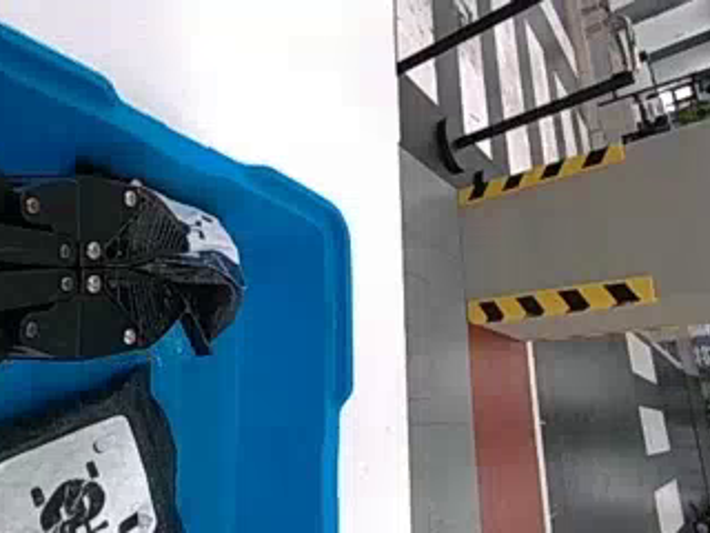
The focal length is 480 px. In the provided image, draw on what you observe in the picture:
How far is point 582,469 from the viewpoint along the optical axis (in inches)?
138.16

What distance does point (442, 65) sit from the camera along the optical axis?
2807 millimetres

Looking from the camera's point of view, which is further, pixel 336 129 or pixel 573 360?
pixel 573 360

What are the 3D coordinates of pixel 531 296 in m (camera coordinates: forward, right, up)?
(2.221, 0.802, -0.136)

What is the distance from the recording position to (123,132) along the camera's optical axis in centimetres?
20.7

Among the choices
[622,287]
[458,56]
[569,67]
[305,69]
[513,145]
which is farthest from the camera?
[569,67]

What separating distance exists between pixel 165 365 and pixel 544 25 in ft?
20.595

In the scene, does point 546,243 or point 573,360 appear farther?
point 573,360

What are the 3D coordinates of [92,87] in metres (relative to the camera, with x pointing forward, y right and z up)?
(0.192, -0.108, 0.073)

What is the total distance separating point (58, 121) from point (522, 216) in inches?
92.46

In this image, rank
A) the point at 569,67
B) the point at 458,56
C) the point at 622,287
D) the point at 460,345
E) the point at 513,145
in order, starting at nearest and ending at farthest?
the point at 622,287 → the point at 460,345 → the point at 458,56 → the point at 513,145 → the point at 569,67

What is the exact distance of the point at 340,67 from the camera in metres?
0.487

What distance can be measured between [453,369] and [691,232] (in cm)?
108.7

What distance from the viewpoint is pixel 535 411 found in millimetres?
2957

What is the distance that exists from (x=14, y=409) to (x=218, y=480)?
0.392ft

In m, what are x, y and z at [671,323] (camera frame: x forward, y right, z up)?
(2.375, 1.535, -0.275)

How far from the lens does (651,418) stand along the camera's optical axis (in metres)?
6.274

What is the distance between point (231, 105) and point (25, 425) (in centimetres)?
25.3

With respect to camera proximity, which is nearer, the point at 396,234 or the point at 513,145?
the point at 396,234

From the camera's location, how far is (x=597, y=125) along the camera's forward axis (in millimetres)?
6898

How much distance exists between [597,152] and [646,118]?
7.974 meters

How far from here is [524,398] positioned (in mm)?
2872

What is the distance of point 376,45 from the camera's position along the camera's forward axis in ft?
1.814
